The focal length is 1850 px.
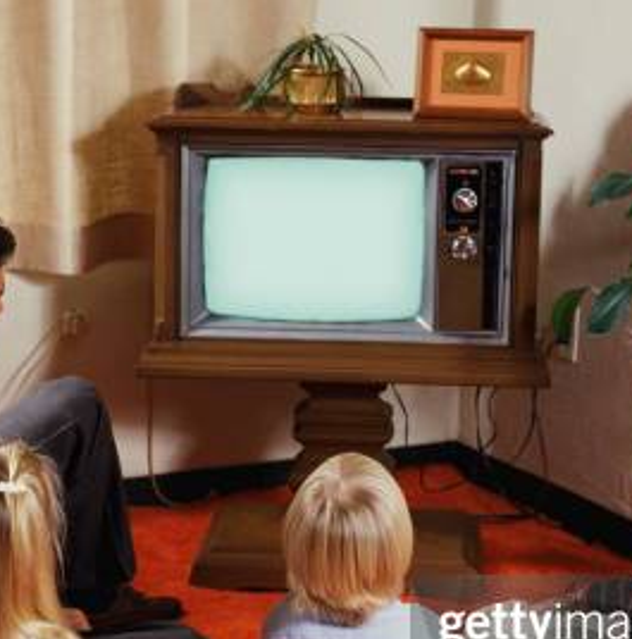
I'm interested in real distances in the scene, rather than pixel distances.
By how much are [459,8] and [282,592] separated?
4.50 feet

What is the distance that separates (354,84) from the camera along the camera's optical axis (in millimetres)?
3879

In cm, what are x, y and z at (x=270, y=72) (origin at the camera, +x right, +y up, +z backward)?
(-9, 46, -349)

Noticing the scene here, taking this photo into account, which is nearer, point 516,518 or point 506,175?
point 506,175

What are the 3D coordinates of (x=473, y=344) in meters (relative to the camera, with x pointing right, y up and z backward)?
(0.28, -0.05, -3.33)

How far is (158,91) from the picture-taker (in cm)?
369

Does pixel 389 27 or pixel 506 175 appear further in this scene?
pixel 389 27

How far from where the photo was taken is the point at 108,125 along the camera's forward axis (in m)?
3.66

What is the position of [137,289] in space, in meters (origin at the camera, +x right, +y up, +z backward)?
(-0.37, 0.06, -3.85)

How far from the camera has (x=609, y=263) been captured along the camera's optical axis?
3689 mm

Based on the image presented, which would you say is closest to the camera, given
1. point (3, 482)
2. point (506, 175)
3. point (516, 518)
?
point (3, 482)

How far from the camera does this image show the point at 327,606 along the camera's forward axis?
87.5 inches

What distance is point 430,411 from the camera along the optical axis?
4.23 m

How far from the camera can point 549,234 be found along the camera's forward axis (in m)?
3.85

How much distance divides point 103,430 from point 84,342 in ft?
3.00

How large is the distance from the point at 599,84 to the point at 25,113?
1129mm

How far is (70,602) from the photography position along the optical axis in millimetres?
3017

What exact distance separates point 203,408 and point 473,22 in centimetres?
101

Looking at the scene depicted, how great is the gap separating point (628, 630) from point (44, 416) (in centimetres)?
98

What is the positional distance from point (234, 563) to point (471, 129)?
92cm

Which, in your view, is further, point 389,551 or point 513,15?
point 513,15

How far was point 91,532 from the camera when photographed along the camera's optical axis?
118 inches

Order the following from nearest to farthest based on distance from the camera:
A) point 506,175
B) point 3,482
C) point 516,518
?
point 3,482
point 506,175
point 516,518
